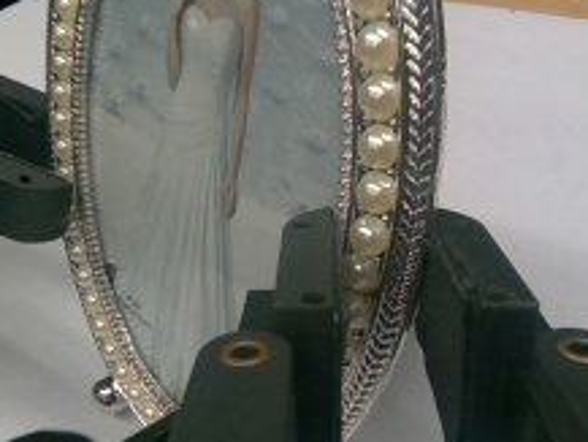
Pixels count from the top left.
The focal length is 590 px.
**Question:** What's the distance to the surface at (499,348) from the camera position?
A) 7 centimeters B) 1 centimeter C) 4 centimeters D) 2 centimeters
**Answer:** A)

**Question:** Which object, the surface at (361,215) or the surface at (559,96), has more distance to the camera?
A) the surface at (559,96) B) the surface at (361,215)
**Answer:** A)

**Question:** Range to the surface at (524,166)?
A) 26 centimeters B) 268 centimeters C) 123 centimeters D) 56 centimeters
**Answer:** A)

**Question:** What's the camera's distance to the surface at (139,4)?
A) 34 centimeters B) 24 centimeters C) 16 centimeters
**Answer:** C)

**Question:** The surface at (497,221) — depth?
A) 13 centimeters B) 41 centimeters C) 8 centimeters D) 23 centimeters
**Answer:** D)

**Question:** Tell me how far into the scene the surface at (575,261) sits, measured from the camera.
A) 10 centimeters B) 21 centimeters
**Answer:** B)

